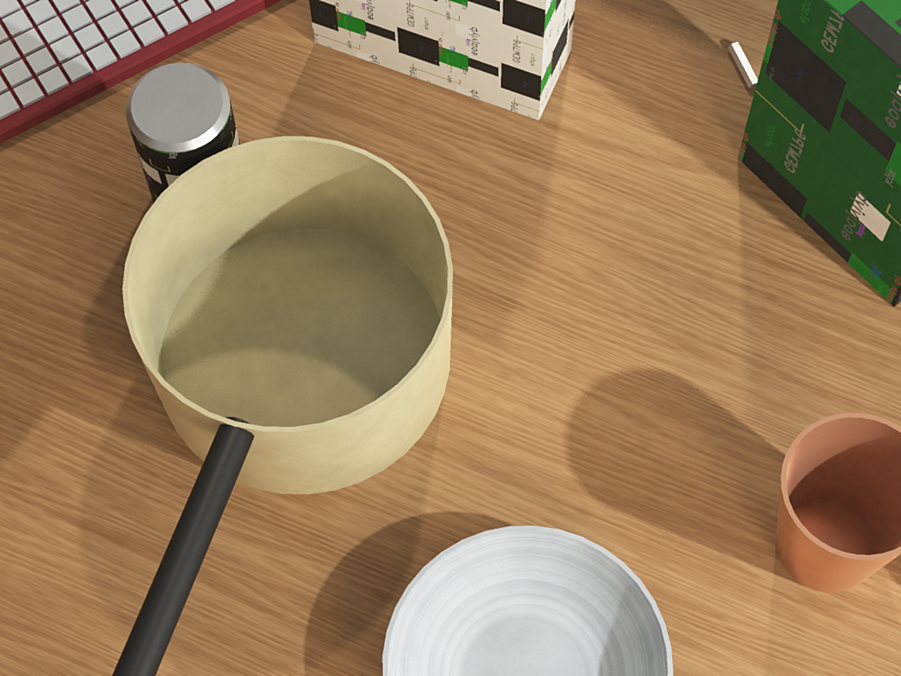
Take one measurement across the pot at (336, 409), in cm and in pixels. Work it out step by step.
Real span: about 17.6 cm
Edge pixels: (163, 404), (436, 412)
Span in the image = sqrt((436 - 163)^2 + (412 - 404)^2) = 273 px
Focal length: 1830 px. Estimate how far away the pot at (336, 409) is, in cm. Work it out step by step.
Distance from the camera = focal length * real span / span in the image = 1830 * 17.6 / 273 = 118.0 cm
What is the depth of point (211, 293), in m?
1.227
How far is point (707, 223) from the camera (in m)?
1.249
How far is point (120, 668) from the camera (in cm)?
97.9
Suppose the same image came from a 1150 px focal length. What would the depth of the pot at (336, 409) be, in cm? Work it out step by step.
Distance from the camera = focal length * real span / span in the image = 1150 * 17.6 / 273 = 74.1 cm
